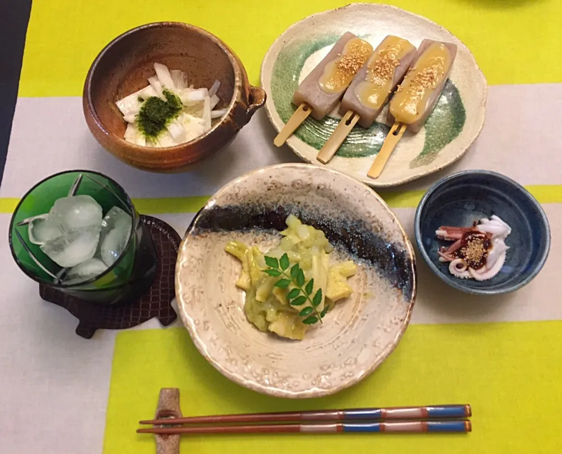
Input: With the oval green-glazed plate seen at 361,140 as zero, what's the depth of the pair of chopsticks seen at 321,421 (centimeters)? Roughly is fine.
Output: -8 cm.
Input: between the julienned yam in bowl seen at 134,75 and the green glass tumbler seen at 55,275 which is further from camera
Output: The julienned yam in bowl.
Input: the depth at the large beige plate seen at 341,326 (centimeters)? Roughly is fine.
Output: 46 cm.
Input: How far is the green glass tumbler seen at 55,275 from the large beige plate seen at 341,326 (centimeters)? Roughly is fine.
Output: 19 cm.
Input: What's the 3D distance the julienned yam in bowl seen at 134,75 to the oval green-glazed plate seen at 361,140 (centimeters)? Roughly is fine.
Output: 18 cm.
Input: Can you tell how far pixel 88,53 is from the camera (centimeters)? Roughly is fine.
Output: 56 cm.
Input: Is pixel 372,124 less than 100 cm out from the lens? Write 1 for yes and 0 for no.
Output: 1
